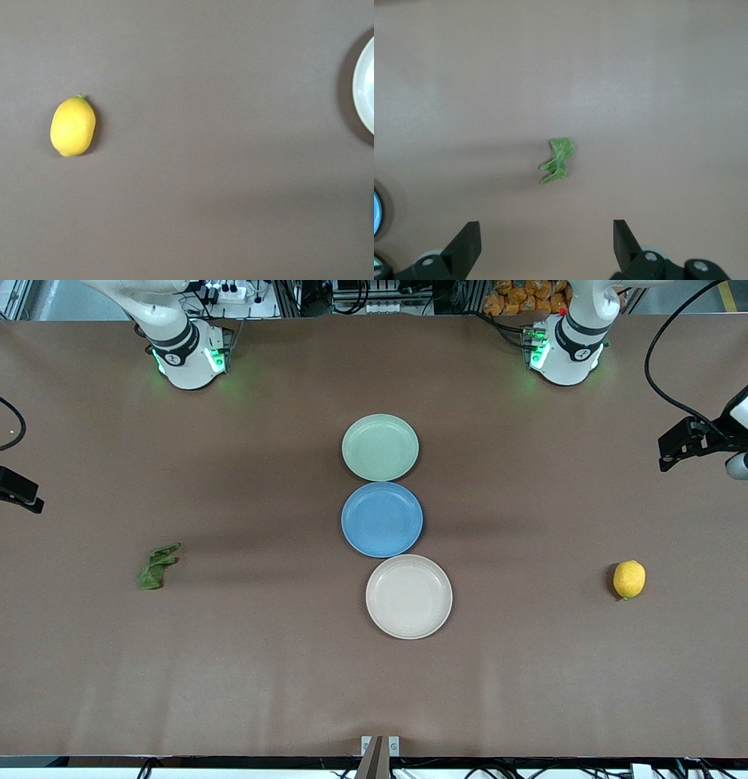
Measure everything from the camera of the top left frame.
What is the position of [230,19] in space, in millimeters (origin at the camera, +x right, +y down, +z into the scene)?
(63, -178, 589)

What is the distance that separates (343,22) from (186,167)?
1.035ft

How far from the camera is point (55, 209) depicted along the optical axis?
594 mm

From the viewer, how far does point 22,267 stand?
59.8cm

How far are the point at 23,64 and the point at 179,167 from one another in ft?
0.95

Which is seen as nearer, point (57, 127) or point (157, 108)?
point (57, 127)

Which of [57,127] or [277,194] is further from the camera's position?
[277,194]

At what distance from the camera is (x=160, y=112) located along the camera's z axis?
1.945ft

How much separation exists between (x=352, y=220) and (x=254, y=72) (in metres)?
0.28

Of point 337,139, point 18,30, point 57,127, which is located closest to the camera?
point 57,127

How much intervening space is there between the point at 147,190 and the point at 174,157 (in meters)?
0.07

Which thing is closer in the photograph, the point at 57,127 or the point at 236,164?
the point at 57,127

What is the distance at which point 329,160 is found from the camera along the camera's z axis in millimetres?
616

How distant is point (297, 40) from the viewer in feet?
1.96

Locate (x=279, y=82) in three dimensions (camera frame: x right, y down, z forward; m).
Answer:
(0.138, -0.086, 0.601)

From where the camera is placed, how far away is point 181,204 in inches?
23.87

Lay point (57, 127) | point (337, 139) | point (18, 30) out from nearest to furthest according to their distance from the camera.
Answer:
point (57, 127), point (18, 30), point (337, 139)

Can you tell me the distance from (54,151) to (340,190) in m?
0.45

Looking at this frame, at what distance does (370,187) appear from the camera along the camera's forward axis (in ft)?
2.05

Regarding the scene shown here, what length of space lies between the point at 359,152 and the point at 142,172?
337 millimetres

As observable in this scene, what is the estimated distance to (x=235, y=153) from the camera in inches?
23.84

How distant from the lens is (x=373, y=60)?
0.59 meters

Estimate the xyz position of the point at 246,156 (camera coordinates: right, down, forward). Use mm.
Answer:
(91, 26, 607)
